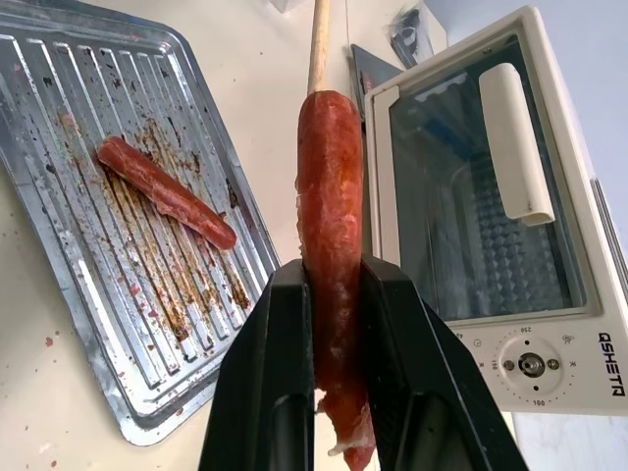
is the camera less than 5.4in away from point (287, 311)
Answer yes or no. yes
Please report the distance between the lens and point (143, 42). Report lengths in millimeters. roughly 240mm
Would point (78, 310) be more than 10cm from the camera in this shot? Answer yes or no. yes
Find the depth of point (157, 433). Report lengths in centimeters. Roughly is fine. roughly 20cm
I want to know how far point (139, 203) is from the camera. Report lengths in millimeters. roughly 218mm
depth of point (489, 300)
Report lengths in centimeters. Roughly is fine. roughly 29cm
